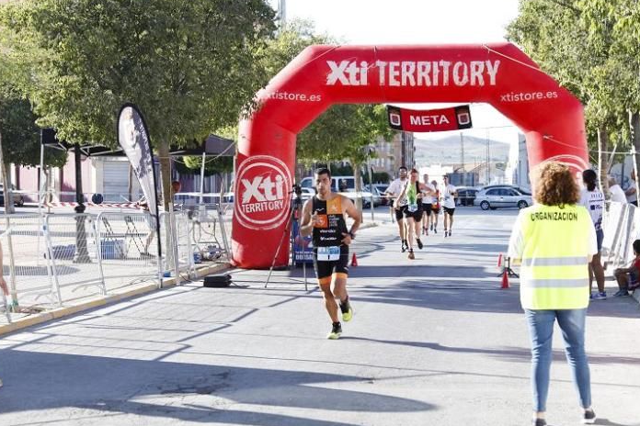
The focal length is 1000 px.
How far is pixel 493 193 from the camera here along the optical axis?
56.2m

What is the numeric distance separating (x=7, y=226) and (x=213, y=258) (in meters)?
7.89

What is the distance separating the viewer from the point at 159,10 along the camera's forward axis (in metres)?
17.9

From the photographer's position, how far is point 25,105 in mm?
47292

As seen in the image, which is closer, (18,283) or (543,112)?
(18,283)

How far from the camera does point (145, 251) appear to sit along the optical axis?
53.4ft

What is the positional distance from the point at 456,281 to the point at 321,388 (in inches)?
354

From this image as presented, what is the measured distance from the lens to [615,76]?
19314 mm

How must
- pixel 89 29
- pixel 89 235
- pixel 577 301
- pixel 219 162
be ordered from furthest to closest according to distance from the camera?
pixel 219 162
pixel 89 29
pixel 89 235
pixel 577 301

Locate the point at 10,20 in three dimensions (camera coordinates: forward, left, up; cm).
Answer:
(1770, 545, 339)

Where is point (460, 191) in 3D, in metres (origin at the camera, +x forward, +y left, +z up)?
(61.47, -8.61, 1.33)

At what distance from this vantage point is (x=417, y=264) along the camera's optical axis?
64.6 ft

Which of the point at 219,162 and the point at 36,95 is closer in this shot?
the point at 36,95

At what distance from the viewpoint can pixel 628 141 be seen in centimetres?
2597

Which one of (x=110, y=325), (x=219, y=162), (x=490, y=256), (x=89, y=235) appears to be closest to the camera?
(x=110, y=325)

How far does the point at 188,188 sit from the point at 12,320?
173 feet

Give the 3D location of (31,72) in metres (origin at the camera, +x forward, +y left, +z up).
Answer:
(18.35, 5.26, 2.58)

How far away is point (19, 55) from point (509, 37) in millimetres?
17156

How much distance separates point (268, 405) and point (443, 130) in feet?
46.3

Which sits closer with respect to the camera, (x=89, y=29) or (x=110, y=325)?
(x=110, y=325)

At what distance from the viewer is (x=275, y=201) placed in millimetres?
18430

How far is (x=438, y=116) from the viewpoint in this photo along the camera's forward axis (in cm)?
2074

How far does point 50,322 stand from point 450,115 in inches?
440
